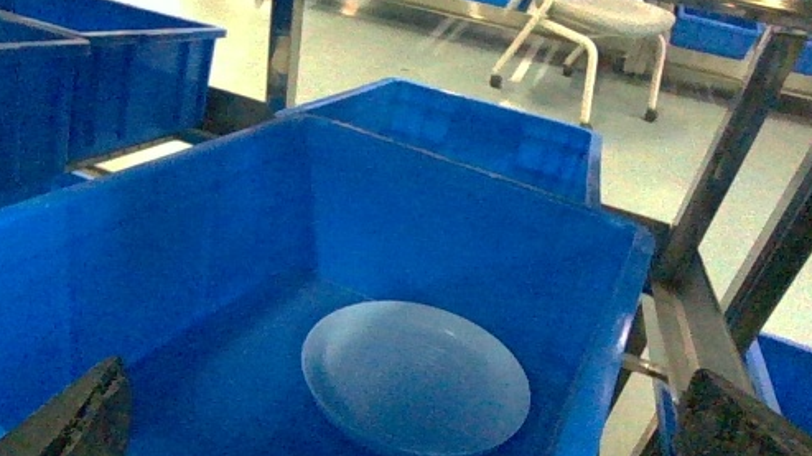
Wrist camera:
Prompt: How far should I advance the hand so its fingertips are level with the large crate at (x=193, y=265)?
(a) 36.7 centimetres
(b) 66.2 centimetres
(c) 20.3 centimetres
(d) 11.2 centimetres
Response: a

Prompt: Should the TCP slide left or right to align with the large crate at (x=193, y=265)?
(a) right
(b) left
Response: b

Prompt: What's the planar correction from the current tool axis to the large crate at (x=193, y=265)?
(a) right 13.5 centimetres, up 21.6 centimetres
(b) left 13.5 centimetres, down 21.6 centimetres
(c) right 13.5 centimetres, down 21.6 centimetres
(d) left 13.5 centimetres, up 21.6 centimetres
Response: b

